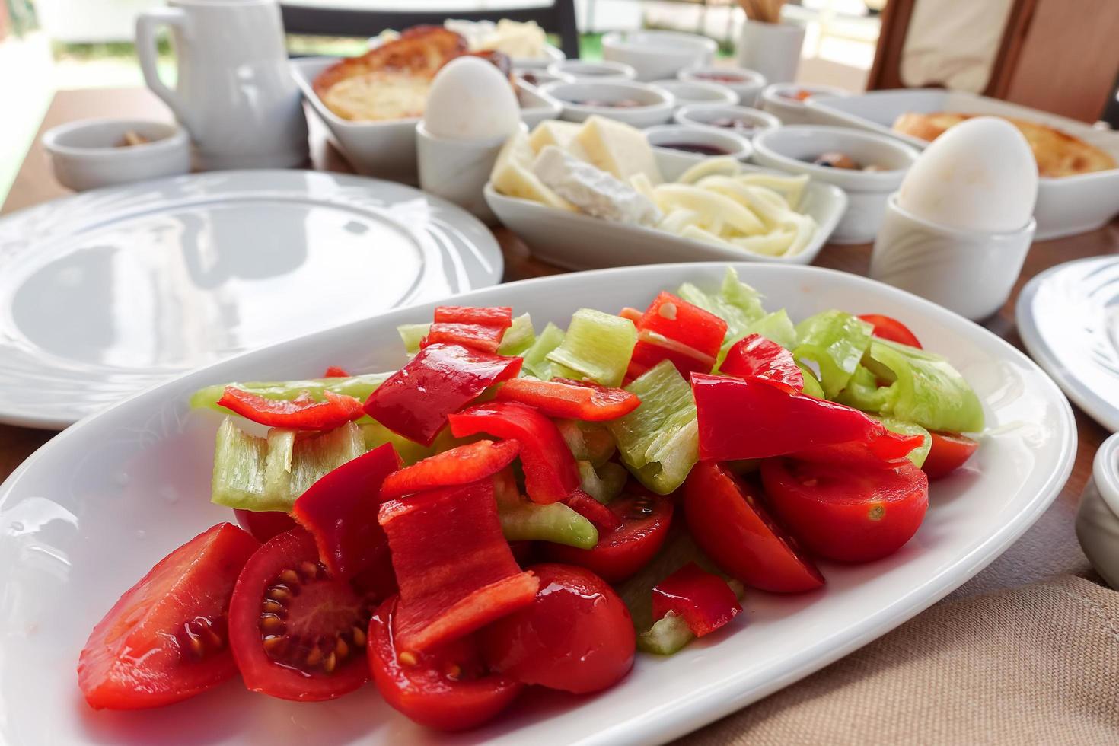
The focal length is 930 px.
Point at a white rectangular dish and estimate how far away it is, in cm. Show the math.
Position in the image: (647, 242)
Edge pixels: (509, 228), (845, 212)
Span in the image = sqrt((845 - 509)^2 + (228 - 212)^2) = 336 px
Physical span: about 13.7 cm
Depth = focal length * physical span / span in the image = 930 * 13.7 / 336 = 37.9 cm
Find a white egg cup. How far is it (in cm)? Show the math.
Position in the image: (949, 261)
Edge pixels: (874, 246), (1017, 275)
Span in the image = sqrt((1017 - 874)^2 + (275 - 246)^2) = 146 px
Physical span: about 5.7 cm
Depth = focal length * physical span / span in the image = 930 * 5.7 / 146 = 36.3 cm
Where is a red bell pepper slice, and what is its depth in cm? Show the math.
Position in the image: (779, 421)
Edge pixels: (696, 409), (920, 438)
Span in the image = sqrt((920 - 696)^2 + (438 - 409)^2) = 226 px
Physical span: about 5.8 cm
Depth = focal length * physical span / span in the image = 930 * 5.8 / 226 = 23.9 cm
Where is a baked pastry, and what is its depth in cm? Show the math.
Position in the image: (393, 75)
Edge pixels: (321, 100), (500, 52)
Span in the image = sqrt((500 - 321)^2 + (100 - 52)^2) = 185 px
Physical span: about 10.5 cm
Depth = focal length * physical span / span in the image = 930 * 10.5 / 185 = 52.8 cm
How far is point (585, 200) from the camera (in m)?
0.37
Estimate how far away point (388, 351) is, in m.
0.29
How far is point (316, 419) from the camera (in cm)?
24.6
